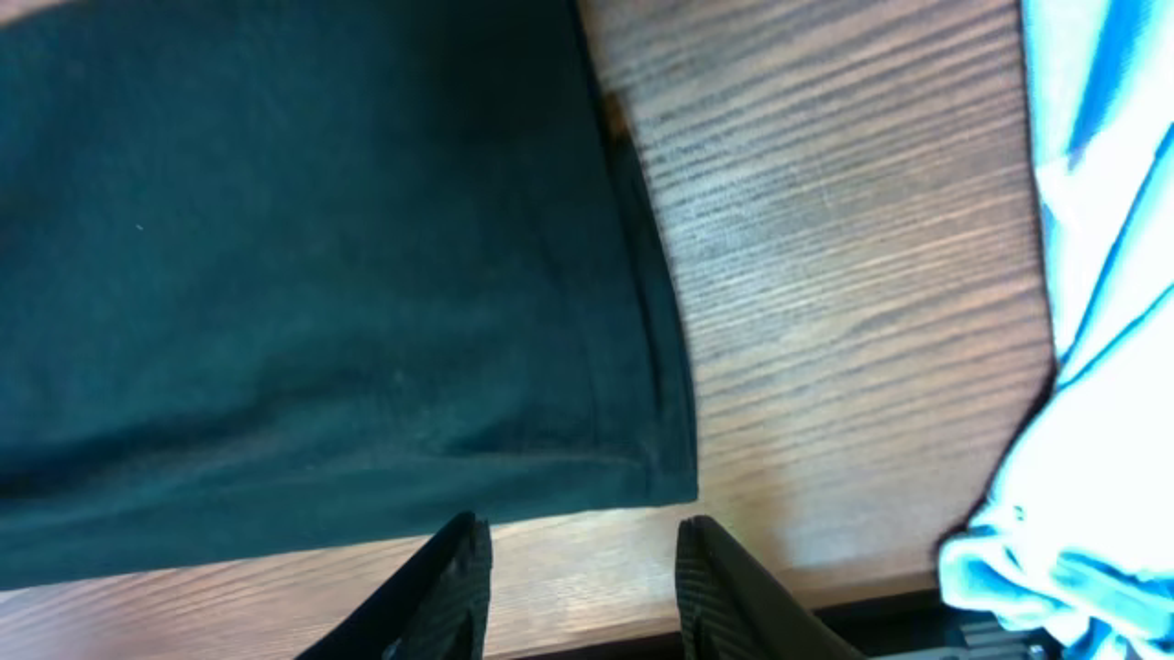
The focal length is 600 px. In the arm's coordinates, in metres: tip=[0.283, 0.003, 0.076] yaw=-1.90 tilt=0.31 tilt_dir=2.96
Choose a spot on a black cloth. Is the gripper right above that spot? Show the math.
Black cloth: pixel (340, 329)
Going straight down, the gripper lands at: (568, 247)
Offset right in the image: about -0.067 m
Offset up in the image: about -0.028 m
Image right, in the arm's axes = (cos(yaw), sin(yaw)) = (cos(-1.90), sin(-1.90)) = (-0.323, -0.946)
Image up, in the arm's axes = (-sin(yaw), cos(yaw)) = (0.946, -0.323)
Move = offset right * image right + offset up * image up = -0.067 * (-0.323, -0.946) + (-0.028) * (0.946, -0.323) = (-0.005, 0.072) m
Goal = tip + move = (0.283, 0.003) + (-0.005, 0.072) = (0.278, 0.075) m
Length of the move = sqrt((-0.005)^2 + 0.072^2) = 0.072 m
Lined up (within 0.02 m)? 0.072 >= 0.02, so no
